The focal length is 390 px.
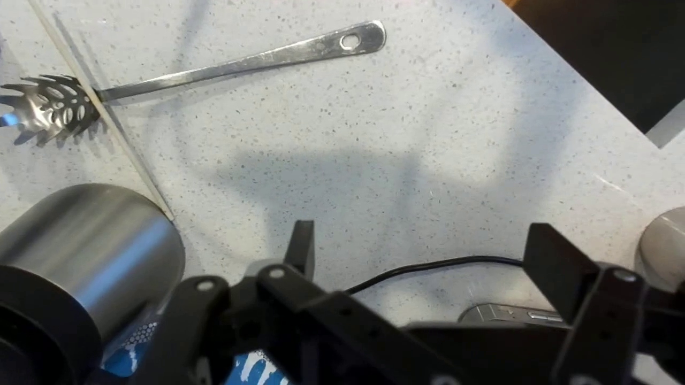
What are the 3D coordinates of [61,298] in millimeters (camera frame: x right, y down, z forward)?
(-207, 77, 287)

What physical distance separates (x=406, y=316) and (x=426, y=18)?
0.327 m

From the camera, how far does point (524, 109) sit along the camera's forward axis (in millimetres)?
372

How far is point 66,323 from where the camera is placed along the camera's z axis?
28.2 centimetres

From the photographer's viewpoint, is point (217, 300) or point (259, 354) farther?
point (259, 354)

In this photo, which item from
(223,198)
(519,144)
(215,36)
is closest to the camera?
(215,36)

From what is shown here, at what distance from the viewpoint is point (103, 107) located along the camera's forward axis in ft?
1.214

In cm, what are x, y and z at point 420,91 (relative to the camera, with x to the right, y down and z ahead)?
(7.1, -9.5, 36.6)

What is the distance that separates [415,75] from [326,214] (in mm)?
166

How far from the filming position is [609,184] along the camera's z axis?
1.313 ft

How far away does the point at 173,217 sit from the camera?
42.0cm

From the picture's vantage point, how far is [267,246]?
433 mm

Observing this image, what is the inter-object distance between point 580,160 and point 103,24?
464 millimetres

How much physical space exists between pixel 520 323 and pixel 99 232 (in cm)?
43.1

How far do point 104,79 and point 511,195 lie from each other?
41.2 centimetres

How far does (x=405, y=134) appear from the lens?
15.05 inches

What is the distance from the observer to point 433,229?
0.422m

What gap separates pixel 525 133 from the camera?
14.98 inches

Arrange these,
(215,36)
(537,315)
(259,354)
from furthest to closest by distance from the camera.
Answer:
(259,354) → (537,315) → (215,36)

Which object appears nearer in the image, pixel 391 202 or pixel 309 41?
pixel 309 41

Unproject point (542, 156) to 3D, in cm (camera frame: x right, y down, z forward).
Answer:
(19.6, -3.7, 38.9)

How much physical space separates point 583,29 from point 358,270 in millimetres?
322
